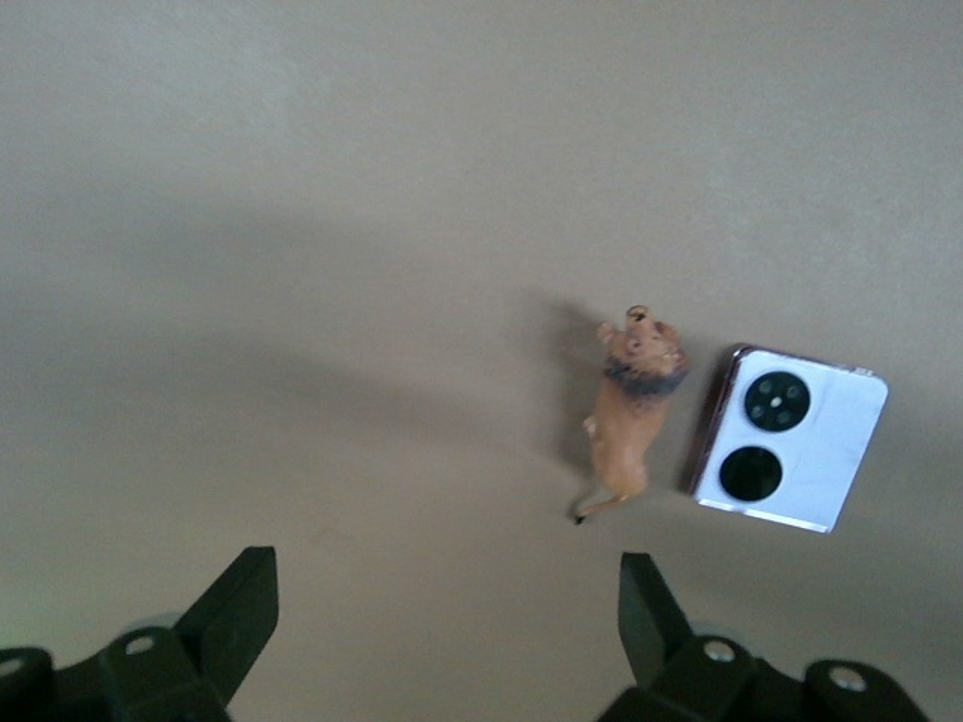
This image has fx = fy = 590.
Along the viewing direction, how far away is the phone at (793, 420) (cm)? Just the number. 28.6
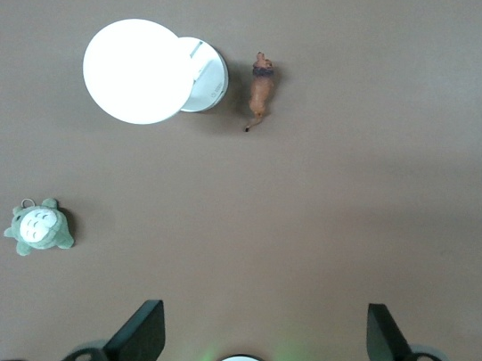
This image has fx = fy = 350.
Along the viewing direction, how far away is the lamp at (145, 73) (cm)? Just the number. 38.4
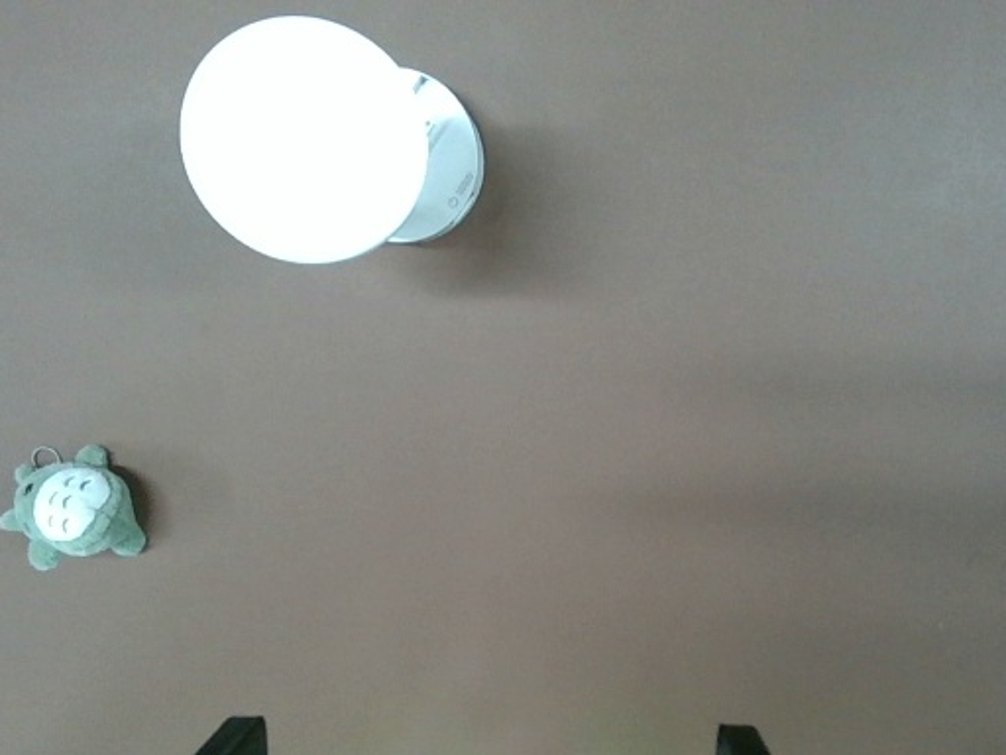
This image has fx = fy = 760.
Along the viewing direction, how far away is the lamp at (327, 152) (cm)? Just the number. 36.7
